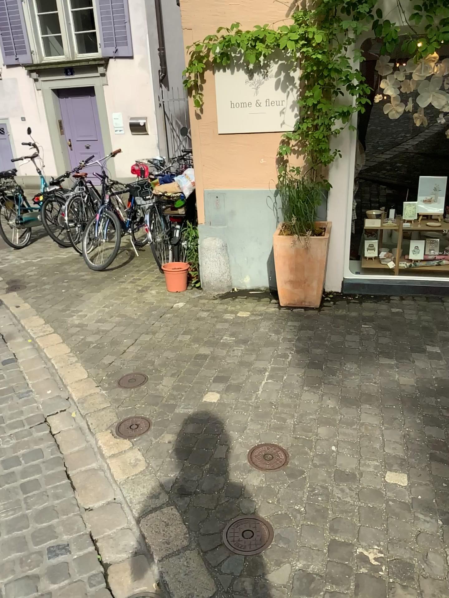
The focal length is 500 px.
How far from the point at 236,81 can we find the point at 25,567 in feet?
11.2

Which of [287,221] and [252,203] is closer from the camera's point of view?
[287,221]

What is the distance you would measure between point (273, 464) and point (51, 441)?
1164mm

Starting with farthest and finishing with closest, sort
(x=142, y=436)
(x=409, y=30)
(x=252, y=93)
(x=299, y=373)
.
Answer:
1. (x=252, y=93)
2. (x=409, y=30)
3. (x=299, y=373)
4. (x=142, y=436)

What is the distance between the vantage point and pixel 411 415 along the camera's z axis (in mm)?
2531

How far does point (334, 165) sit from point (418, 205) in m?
0.92

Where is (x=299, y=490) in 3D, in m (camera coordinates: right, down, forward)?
(0.31, 0.81, 2.03)

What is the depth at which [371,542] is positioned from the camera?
178 cm

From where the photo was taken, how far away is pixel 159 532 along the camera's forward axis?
1885 millimetres

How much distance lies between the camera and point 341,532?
1.82m

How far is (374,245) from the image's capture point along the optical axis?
4.55 m

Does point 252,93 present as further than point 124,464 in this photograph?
Yes

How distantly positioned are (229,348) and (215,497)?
1.42 metres

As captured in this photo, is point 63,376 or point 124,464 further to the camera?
point 63,376

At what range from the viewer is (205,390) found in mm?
2844

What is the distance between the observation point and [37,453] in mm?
2469

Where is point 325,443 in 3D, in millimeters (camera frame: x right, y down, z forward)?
(474, 707, 2320)

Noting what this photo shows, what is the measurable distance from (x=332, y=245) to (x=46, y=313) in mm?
2459

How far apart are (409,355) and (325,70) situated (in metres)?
2.05

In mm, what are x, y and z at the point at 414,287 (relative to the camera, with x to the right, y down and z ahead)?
(1620, -44, 4230)

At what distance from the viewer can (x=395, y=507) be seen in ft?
6.38

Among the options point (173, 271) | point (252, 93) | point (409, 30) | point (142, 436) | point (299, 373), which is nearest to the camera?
point (142, 436)

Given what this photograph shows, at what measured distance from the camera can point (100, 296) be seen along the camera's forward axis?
14.7ft
